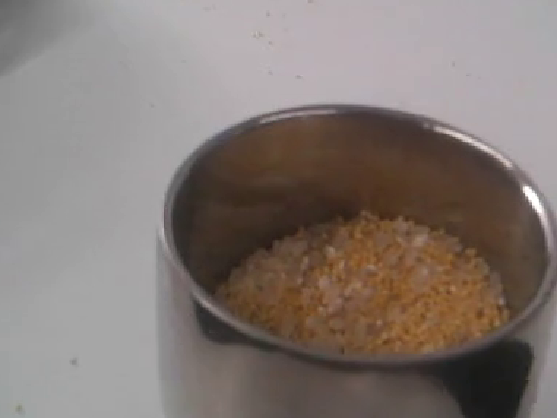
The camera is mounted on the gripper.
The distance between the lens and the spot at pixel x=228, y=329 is 10 centimeters.
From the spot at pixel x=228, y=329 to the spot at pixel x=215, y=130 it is 18 centimeters.
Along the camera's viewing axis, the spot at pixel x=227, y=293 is 15 centimeters out.
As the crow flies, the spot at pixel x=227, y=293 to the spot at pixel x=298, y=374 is 5 centimeters.
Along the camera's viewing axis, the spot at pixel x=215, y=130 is 28 centimeters out.
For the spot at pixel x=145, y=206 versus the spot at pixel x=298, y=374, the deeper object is the spot at pixel x=145, y=206.
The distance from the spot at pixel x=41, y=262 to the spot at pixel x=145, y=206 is 4 centimeters.
